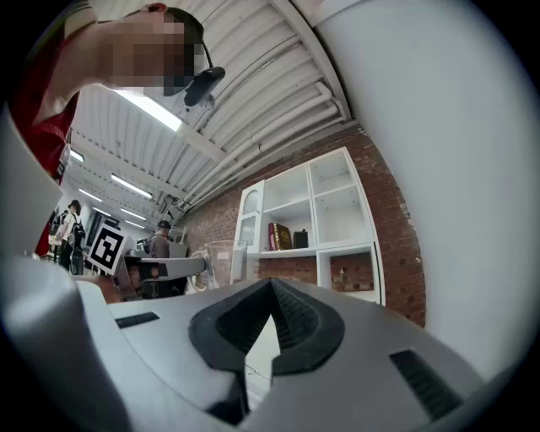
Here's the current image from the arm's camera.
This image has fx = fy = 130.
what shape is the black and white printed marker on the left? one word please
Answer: square
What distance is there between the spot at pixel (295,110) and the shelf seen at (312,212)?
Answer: 1.1 m
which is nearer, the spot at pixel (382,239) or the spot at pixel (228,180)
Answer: the spot at pixel (382,239)
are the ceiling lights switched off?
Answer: no, they're on
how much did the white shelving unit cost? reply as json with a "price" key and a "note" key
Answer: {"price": null, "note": "can't tell the price from the photo"}
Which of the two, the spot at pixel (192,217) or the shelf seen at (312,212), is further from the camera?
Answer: the spot at pixel (192,217)
